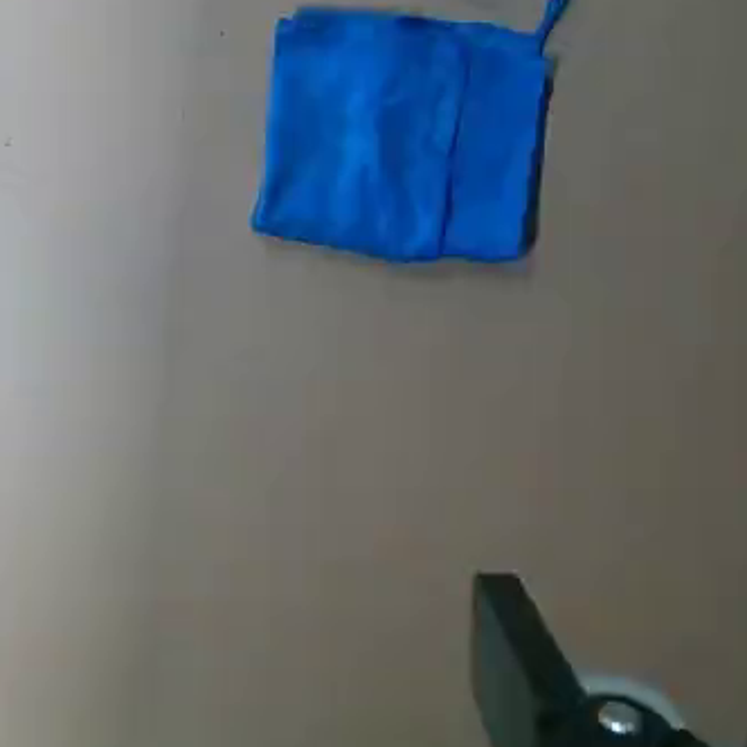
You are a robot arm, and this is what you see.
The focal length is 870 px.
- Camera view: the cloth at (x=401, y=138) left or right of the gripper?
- right
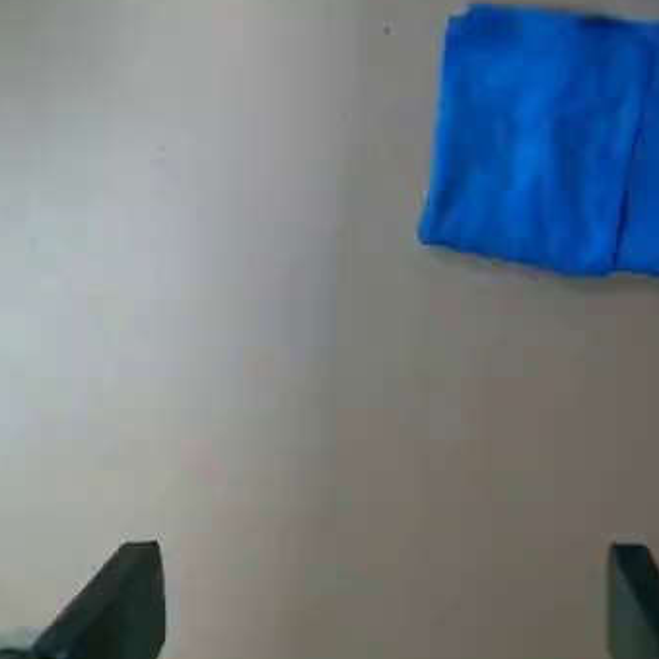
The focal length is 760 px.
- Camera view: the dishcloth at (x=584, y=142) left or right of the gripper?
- right
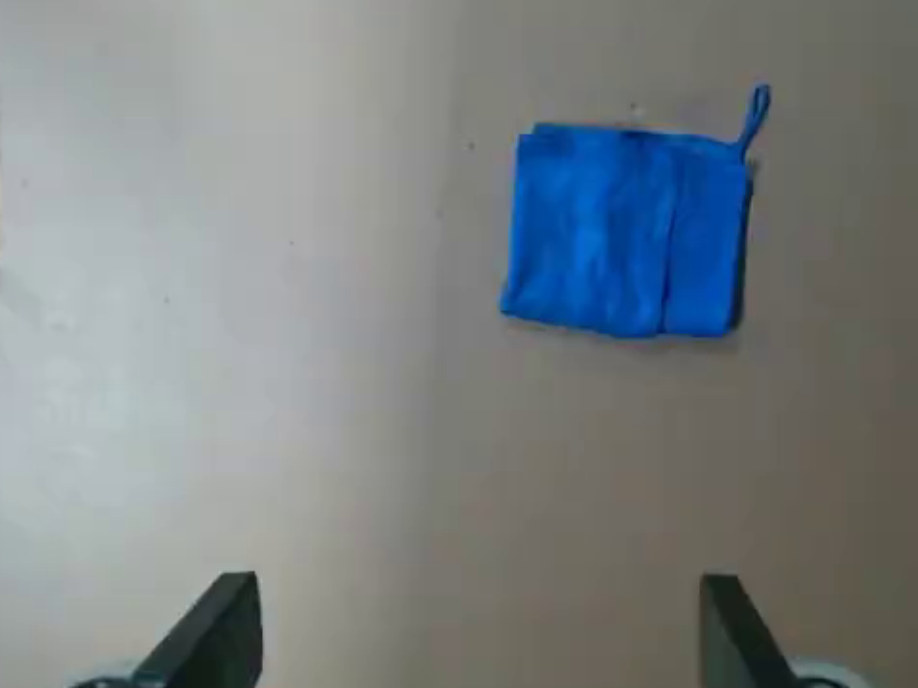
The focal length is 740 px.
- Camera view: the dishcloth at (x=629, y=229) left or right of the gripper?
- right
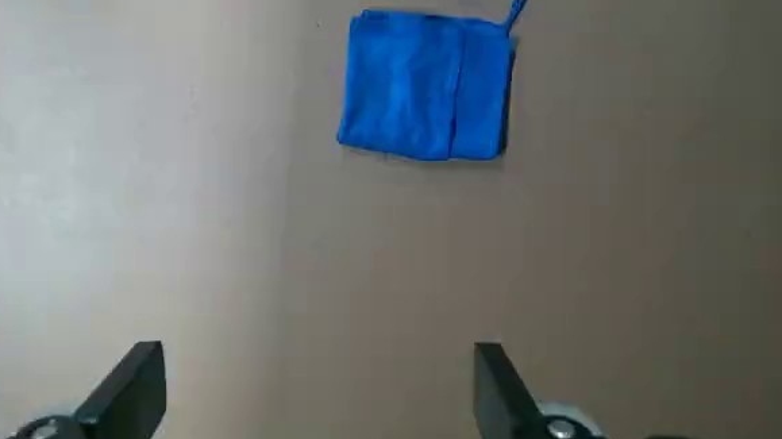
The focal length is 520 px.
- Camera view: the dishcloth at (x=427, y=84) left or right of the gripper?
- right
